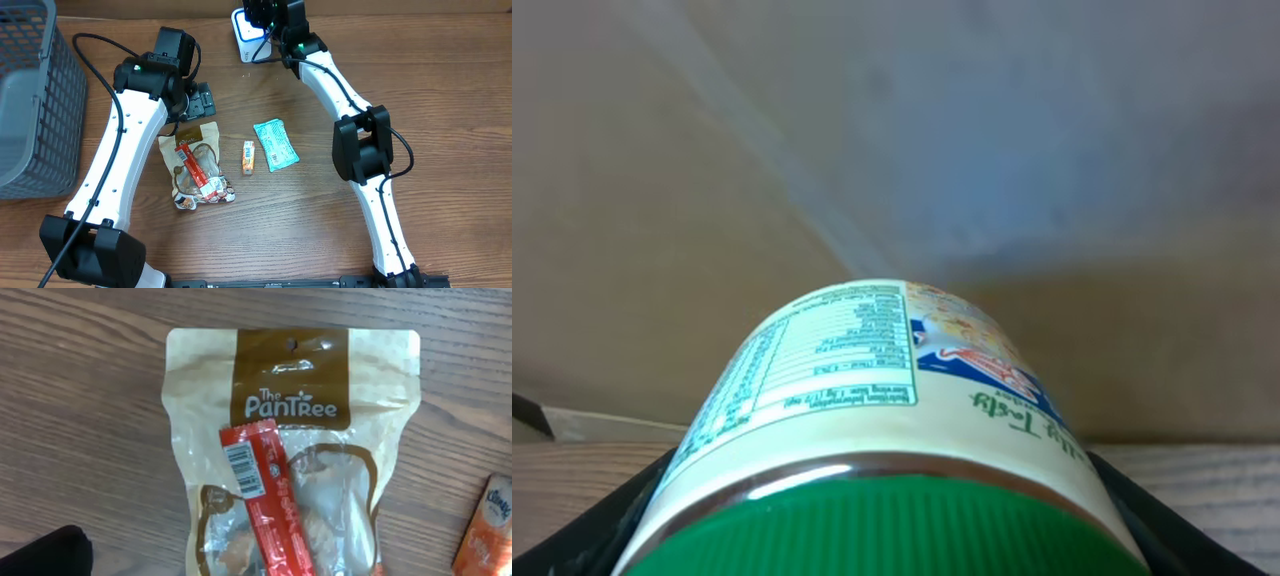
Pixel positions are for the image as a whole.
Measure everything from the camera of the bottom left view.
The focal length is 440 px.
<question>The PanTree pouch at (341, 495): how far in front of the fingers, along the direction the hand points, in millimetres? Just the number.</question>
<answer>141</answer>
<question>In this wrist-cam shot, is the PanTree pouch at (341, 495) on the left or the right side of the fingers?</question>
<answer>right</answer>
